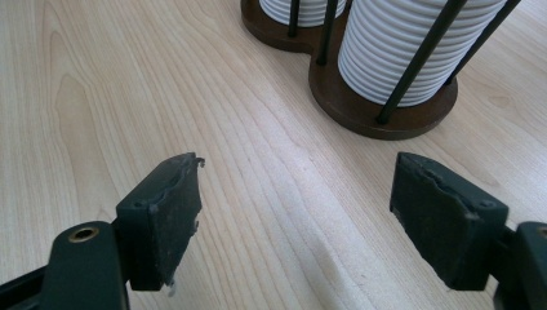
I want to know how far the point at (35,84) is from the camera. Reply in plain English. It's roughly 218 mm from the lens.
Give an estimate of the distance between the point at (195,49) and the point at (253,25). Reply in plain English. Close to 53 mm.
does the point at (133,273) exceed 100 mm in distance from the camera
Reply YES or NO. NO
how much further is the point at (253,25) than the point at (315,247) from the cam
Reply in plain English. Close to 77 mm.
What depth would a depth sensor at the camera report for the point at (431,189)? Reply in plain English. It's roughly 78 mm from the lens.
